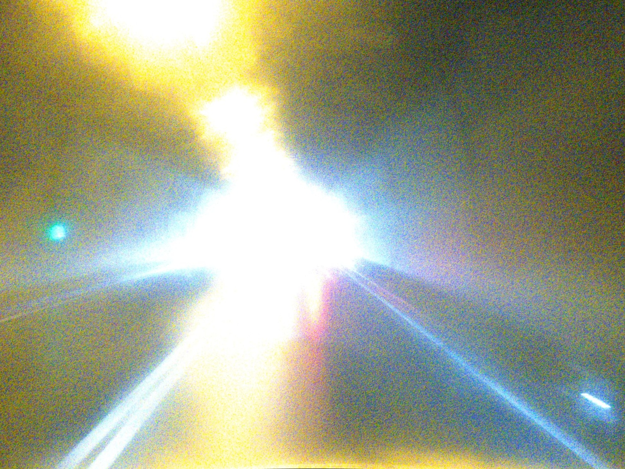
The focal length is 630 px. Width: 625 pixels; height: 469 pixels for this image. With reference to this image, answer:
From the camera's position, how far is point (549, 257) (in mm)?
9355

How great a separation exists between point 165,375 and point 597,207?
5666mm

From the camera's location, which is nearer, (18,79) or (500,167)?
(500,167)

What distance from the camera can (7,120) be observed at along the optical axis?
1416 centimetres

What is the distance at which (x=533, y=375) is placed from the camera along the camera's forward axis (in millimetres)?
6425

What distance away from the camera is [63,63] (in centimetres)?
1323

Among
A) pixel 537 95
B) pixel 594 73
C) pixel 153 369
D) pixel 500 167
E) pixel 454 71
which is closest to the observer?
pixel 153 369

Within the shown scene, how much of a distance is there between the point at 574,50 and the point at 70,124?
13678 mm

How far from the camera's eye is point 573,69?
8367mm

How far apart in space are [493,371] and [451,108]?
8.26 m

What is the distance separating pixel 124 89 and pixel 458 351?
11.4m

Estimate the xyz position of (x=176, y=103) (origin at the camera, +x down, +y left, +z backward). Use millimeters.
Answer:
(-3622, 3944, -18249)

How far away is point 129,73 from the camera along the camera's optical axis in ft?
47.9

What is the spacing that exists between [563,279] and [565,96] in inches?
96.1

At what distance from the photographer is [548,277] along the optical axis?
31.2ft

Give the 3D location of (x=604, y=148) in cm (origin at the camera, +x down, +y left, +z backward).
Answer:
(-102, -362, -781)

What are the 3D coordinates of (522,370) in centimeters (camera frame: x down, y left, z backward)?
(134, -217, -652)

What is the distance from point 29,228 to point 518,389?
13.5 m

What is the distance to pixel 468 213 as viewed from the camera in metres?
14.2

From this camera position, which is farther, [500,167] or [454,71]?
[454,71]

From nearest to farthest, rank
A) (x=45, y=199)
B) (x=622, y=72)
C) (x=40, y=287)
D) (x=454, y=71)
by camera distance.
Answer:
1. (x=622, y=72)
2. (x=454, y=71)
3. (x=40, y=287)
4. (x=45, y=199)

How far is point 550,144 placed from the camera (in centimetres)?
950

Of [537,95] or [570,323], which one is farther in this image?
[537,95]
